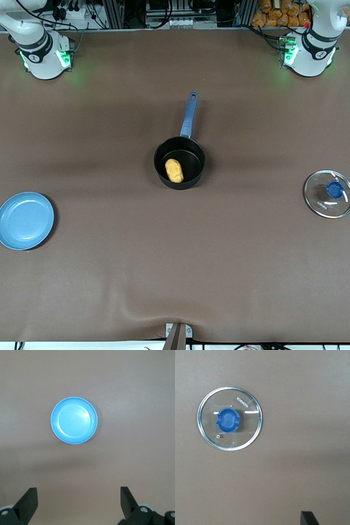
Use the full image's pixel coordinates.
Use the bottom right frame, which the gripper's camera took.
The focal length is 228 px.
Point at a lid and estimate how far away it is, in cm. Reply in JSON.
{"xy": [229, 419], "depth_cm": 55.7}
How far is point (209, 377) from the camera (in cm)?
59.5
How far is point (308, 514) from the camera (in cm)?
14.3
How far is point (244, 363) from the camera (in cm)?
58.8
